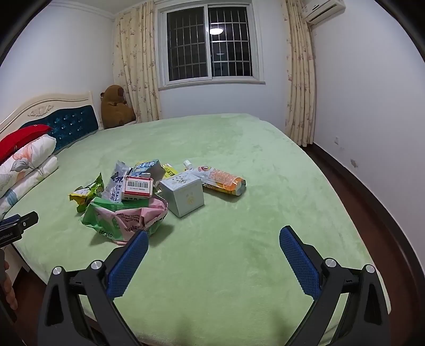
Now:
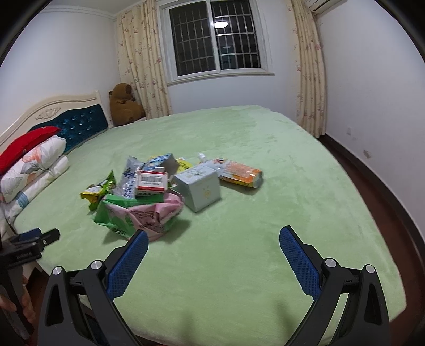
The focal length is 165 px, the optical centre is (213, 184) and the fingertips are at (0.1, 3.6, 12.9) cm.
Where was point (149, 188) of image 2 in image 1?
[135, 193]
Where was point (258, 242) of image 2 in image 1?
[239, 248]
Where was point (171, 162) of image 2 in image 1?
[157, 168]
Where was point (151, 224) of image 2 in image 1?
[136, 227]
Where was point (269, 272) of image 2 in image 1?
[248, 277]
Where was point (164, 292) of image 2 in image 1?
[147, 293]
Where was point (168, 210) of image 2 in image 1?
[152, 214]
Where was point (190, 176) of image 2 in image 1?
[175, 183]
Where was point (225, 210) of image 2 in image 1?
[207, 217]
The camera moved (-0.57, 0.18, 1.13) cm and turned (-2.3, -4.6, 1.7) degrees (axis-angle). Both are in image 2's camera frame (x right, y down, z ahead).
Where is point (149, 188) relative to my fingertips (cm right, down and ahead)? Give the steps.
In image 1: (135, 193)
Lens distortion: small
With the camera's turn undone = (135, 193) rotated by (2.3, 4.6, -1.7) degrees = (151, 188)
Shift in x = 151 - 149 = 2 px, too small to triangulate
Estimated depth ~ 23.4 cm
Right of the camera ~ -9.7 cm
Down from the camera ~ 0.6 cm
Offset = (right, down, depth) - fingertips = (-9.7, 0.6, 23.4) - (0.1, 3.6, 12.9) = (-9.8, -3.0, 10.5) cm
Between the fingers? no
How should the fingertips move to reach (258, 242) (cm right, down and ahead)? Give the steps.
In image 1: (239, 248)
Lens distortion: small
With the camera's turn undone = (239, 248) rotated by (2.3, 4.6, -1.7) degrees = (254, 240)
Shift in x = 254 - 258 = -4 px, too small to triangulate
Estimated depth ~ 22.2 cm
Right of the camera ~ 6.5 cm
Down from the camera ~ 8.3 cm
Offset = (right, down, depth) - fingertips = (6.5, 8.3, 22.2) - (0.1, 3.6, 12.9) = (6.4, 4.7, 9.3) cm
Between the fingers? no
